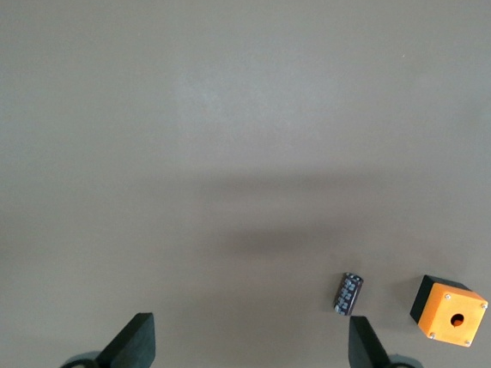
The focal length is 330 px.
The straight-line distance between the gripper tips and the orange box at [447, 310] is 17.0 in.
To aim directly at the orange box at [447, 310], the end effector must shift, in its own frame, down.
